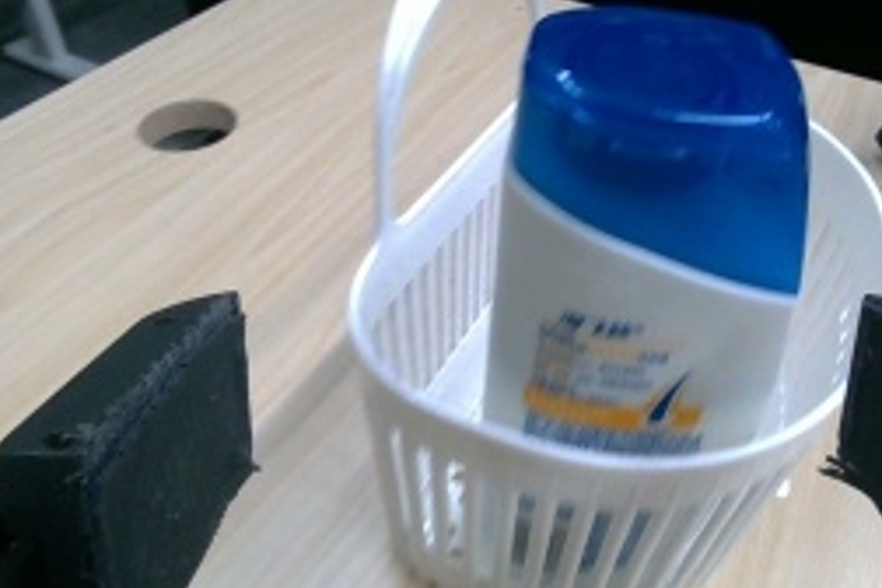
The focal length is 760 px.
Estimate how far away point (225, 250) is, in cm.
32.4
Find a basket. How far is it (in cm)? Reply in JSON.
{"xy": [568, 537], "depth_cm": 16.7}
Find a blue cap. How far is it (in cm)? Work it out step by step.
Position in the image: (663, 120)
Edges: (519, 116), (806, 164)
Size in the image = √((806 − 519)² + (164 − 116)²) = 291 px
Actual size ≈ 4.3 cm
Depth = focal length × actual size / size in the image = 760 × 4.3 / 291 = 11.2 cm
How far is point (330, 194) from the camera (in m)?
0.354
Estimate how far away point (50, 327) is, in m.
0.289
